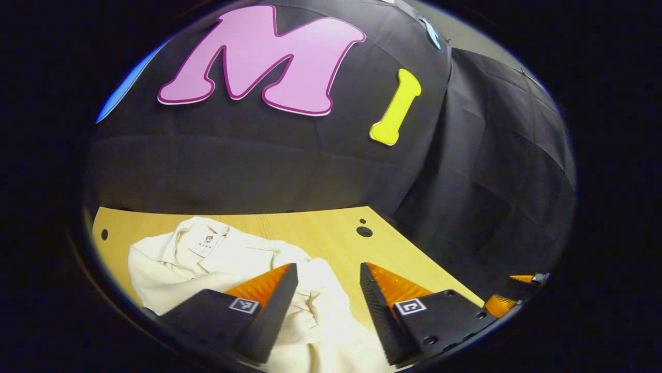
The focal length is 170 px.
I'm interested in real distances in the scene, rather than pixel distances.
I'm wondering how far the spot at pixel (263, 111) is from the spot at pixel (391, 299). Measured in 3D, the distance from the spot at pixel (391, 299) to the spot at pixel (263, 111) is 35.5 cm.
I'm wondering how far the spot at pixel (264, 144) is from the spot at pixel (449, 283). Measured in 3D, the distance from the spot at pixel (449, 283) to the spot at pixel (264, 144) is 69.7 cm.
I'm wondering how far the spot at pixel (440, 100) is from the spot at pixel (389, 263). Measured in 3D, the distance from the spot at pixel (389, 263) to the spot at pixel (440, 100) is 71.6 cm.
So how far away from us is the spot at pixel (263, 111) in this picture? The distance between the lens and the spot at pixel (263, 111) is 26.7 cm.
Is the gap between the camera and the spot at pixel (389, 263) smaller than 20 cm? No.
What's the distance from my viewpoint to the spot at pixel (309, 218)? The spot at pixel (309, 218) is at a depth of 49.1 cm.
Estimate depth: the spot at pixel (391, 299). The camera sees the spot at pixel (391, 299) at a depth of 7.6 cm.
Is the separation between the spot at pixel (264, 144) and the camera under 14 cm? No.
